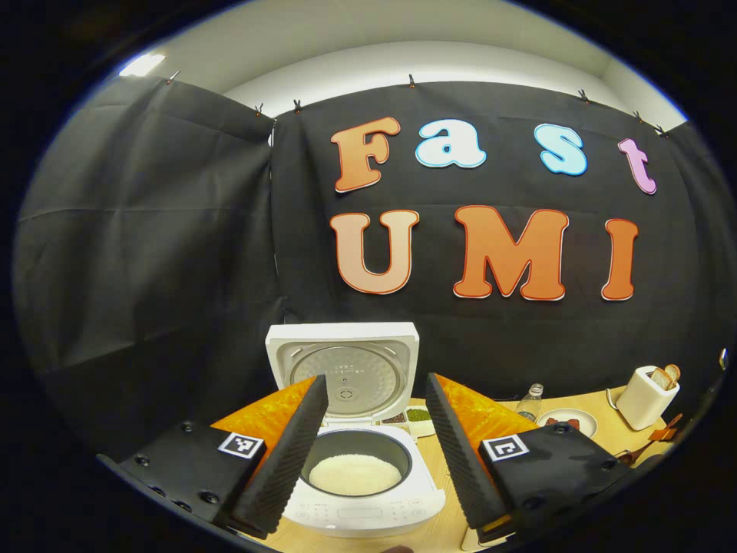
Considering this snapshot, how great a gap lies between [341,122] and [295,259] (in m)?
0.71

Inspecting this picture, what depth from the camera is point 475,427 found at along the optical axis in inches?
3.24

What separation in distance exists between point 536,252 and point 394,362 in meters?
0.52

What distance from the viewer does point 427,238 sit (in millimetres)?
715

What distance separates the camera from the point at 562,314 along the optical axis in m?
0.54

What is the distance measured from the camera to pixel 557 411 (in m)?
0.45

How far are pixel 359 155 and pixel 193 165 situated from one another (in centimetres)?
62.6

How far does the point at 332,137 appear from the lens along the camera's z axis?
87.2 cm

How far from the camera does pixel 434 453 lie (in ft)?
1.50

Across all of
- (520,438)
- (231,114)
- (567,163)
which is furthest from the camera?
(231,114)

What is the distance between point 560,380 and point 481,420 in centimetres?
78.1

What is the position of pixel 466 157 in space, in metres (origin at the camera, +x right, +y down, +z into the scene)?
(0.306, -0.430, 0.651)

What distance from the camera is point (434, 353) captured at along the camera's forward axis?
71.0cm

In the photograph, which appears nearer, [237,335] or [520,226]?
[520,226]

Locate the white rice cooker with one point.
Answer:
(362,503)

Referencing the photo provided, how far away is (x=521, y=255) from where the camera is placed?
0.58m

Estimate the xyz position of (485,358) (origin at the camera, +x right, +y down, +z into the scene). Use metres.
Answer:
(0.351, 0.280, 0.643)

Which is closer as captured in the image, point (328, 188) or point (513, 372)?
point (513, 372)
